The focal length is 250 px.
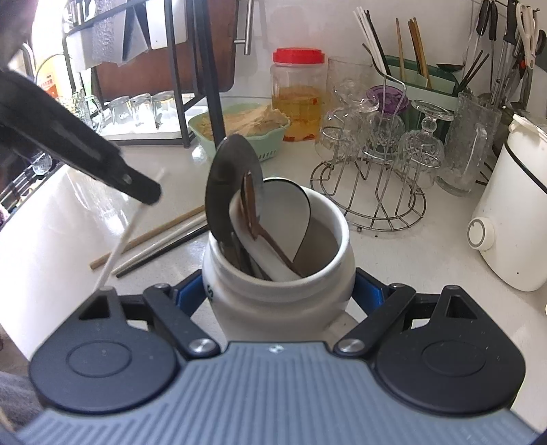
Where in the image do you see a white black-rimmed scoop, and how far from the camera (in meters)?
(283,219), 0.119 meters

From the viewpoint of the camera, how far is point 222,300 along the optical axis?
0.094 metres

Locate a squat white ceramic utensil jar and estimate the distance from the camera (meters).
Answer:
(276,295), 0.086 meters

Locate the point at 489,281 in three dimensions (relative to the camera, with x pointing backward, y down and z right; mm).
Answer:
(-219, 87, 259)

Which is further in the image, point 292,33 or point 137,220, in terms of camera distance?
point 292,33

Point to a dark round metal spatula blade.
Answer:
(231, 190)

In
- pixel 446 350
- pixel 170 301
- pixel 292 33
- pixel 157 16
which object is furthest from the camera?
pixel 292 33

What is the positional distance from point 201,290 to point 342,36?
0.495 m

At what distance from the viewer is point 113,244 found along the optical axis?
269 millimetres

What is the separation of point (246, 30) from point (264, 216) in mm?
429

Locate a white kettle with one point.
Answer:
[513,219]

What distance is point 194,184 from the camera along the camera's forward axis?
0.358 meters

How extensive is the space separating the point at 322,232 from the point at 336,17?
1.513ft

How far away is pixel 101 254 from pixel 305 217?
27.4cm

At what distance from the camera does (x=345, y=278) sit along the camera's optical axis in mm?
100

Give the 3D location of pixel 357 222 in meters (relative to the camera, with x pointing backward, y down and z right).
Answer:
(-0.299, 0.014, 0.099)

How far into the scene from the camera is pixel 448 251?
26.0cm

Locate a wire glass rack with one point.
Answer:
(373, 185)

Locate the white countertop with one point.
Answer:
[51, 239]

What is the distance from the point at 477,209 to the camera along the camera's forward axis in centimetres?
27.1

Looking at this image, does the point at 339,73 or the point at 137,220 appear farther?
the point at 339,73

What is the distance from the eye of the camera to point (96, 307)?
0.068 meters

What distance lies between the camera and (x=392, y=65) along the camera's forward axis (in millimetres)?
378
